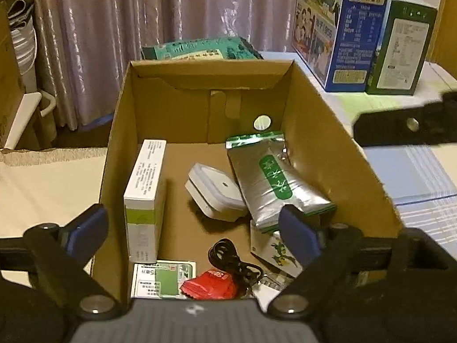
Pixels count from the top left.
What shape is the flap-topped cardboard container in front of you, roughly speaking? Rectangular, like an open box
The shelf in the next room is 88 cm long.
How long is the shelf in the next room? 88 cm
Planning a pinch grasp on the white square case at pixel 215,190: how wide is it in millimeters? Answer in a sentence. My estimate is 74 millimetres.
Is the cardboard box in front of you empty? No, there are several items inside it.
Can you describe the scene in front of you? An open brown cardboard box sits in front of your gripper, holding several small items such as a silver pouch with a green label, a white case, a red packet and a black coiled cable. Behind it are a shiny curtain and some colourful cartons on a checked cloth.
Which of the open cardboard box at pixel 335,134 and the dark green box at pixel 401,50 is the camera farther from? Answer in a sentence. The dark green box is the more distant one.
